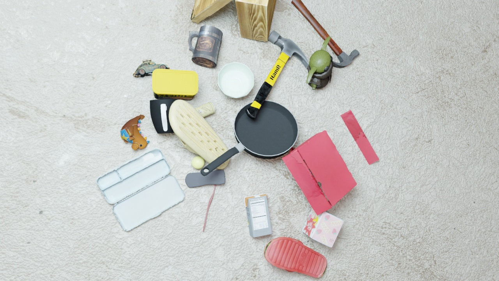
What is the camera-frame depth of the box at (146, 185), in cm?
106.6
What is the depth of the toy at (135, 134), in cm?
107.5
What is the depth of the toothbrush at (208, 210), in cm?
111.6
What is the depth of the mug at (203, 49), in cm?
113.2
